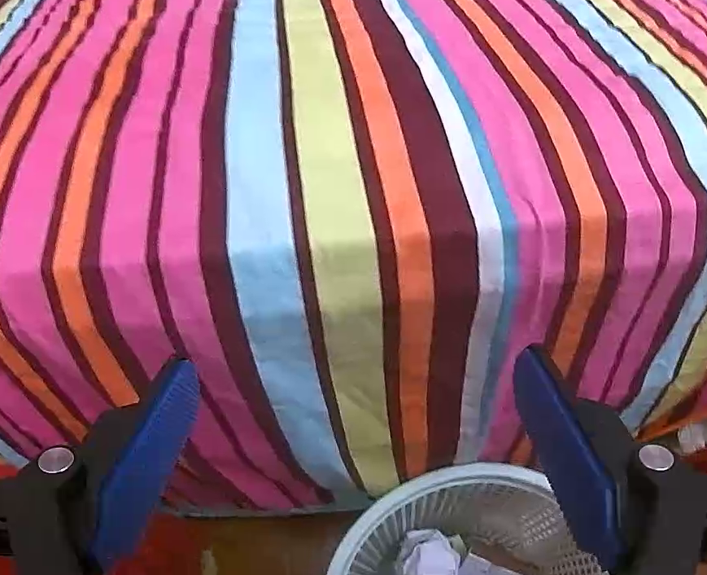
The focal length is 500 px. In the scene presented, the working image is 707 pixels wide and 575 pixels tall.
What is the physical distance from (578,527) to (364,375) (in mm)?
211

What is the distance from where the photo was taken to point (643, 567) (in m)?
0.05

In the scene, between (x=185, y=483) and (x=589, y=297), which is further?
(x=185, y=483)

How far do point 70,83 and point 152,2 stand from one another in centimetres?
13.3

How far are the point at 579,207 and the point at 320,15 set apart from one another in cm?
23.9

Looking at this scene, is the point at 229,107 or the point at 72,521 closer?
the point at 72,521

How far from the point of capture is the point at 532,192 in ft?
0.79

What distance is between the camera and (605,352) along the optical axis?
30.1 centimetres

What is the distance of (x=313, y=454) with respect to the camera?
33.7cm

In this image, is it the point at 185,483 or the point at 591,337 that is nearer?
the point at 591,337

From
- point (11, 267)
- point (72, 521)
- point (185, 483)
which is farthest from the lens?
point (185, 483)

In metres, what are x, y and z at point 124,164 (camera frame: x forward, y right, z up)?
(0.254, -0.129, 0.067)

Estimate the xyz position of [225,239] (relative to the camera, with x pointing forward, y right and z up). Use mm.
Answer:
(231, -61, 22)

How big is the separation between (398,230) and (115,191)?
0.499ft

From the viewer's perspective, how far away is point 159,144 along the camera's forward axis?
0.26 m

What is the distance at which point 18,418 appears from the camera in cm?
29.2

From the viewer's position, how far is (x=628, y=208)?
23.6 cm

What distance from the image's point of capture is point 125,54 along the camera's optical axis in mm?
319

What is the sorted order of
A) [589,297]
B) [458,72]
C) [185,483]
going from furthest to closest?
[185,483], [458,72], [589,297]

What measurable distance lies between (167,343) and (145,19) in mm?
283

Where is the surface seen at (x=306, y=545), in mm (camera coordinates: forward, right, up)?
(579, -60, -332)

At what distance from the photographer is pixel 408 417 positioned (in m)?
0.32

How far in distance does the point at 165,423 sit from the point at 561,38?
0.36 metres
